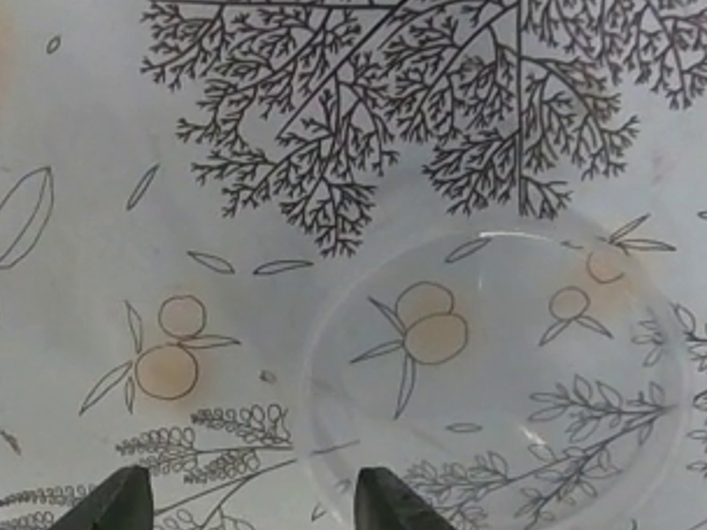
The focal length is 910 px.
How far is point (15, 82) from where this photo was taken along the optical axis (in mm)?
146

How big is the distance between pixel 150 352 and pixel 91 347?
11 mm

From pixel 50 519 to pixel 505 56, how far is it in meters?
0.116

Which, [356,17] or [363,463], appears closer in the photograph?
[356,17]

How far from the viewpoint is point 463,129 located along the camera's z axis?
0.149m

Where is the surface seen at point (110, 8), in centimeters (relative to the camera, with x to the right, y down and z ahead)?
(-3.8, -4.0, 14.4)

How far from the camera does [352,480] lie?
166 mm

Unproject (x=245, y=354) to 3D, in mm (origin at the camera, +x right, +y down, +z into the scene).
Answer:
(-19, 16, 159)

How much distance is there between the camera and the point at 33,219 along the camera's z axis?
152mm

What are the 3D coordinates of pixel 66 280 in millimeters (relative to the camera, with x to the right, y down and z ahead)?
(-50, 3, 155)

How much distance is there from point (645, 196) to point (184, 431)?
88 millimetres

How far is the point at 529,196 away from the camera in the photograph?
0.499 feet

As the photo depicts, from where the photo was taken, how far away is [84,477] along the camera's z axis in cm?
16.5

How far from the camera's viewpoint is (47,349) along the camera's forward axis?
0.158 metres

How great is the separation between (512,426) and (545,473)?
11mm

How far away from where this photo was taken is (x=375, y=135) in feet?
0.490

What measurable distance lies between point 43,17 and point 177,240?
41mm

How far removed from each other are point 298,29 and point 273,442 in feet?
0.233

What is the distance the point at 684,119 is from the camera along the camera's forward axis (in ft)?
0.489
